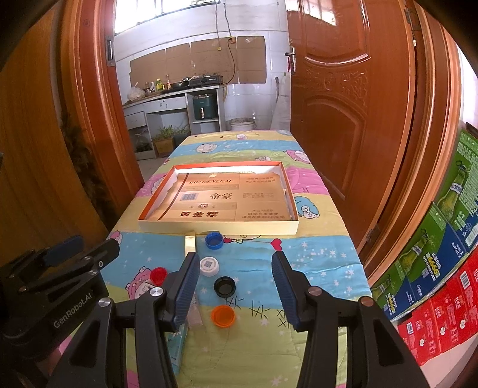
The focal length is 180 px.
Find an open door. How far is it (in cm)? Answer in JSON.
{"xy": [344, 104], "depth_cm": 58.6}
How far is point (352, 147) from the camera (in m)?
0.623
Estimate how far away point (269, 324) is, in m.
0.200
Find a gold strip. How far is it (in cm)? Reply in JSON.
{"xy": [190, 240], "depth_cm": 30.2}
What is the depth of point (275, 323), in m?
0.201
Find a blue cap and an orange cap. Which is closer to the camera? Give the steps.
Blue cap: pixel (214, 240), depth ≈ 31.4 cm
Orange cap: pixel (223, 315), depth ≈ 21.0 cm
Compare the depths: 21.0 < 31.4
Answer: orange cap
